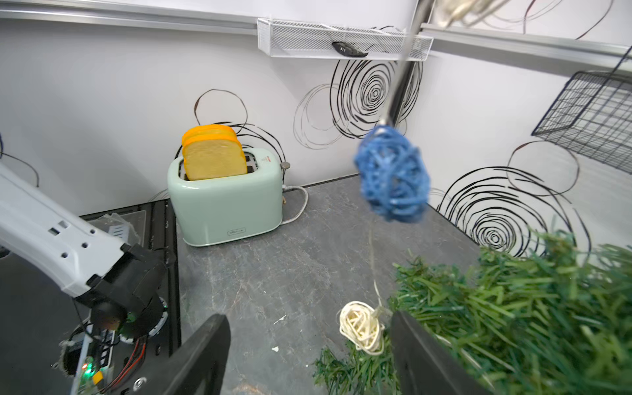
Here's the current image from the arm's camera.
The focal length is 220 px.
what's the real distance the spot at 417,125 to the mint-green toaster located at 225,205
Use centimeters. 66.2 cm
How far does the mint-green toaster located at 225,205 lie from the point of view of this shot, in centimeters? 44.2 cm
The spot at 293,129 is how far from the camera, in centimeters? 65.8 cm
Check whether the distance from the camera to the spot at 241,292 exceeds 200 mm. Yep
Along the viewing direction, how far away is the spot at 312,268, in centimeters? 48.9 cm
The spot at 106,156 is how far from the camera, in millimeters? 488 mm
